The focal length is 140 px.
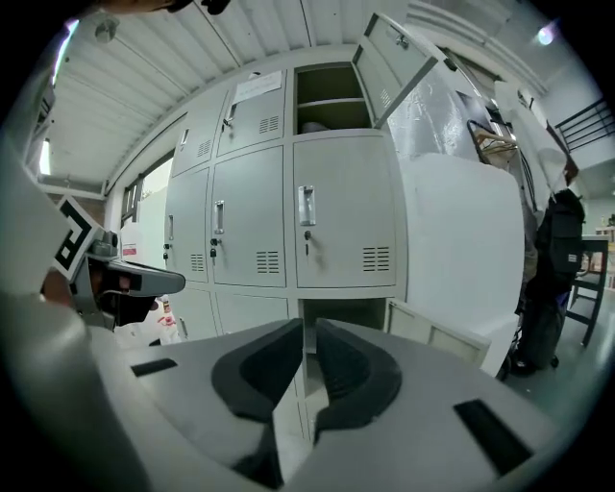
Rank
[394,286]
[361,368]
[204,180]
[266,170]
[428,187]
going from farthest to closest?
1. [204,180]
2. [266,170]
3. [394,286]
4. [428,187]
5. [361,368]

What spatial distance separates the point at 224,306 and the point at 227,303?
0.065ft

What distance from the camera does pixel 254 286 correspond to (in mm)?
409

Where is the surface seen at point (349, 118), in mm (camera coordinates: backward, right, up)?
(-474, 167, 535)

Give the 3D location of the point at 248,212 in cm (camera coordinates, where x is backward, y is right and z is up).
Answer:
(-40.7, -18.0, 10.3)

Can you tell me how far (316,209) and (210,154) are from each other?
0.473 meters

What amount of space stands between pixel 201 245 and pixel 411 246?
0.650 meters

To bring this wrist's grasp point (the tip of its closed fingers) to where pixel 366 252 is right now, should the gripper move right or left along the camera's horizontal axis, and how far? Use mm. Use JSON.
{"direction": "right", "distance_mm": 153}

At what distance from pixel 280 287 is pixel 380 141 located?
0.505 metres

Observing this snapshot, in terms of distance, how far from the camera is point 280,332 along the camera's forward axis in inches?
3.33

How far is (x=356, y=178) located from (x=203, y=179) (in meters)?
0.531

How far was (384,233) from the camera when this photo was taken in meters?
0.343

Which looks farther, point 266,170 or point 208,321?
point 208,321

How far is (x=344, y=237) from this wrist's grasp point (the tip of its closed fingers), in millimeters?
283

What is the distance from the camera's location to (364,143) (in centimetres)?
34.2

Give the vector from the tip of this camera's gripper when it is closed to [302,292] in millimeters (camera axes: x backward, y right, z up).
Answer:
(-277, -11, -70)

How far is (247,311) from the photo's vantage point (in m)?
0.416

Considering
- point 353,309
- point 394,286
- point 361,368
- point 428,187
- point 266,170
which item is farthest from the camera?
point 353,309

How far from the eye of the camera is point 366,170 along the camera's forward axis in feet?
1.133

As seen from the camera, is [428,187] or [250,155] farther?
[250,155]

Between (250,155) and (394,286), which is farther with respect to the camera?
(250,155)

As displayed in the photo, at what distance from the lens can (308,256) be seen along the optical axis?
14.90 inches

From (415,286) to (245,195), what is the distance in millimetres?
536

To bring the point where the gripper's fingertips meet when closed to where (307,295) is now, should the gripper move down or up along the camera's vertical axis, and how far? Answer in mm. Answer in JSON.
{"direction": "down", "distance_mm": 77}

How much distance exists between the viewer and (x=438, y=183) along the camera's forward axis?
0.264 m

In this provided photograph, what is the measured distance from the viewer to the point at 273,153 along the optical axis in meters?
0.389

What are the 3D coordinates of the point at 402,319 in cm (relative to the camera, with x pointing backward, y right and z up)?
(-29.9, 22.9, -17.7)
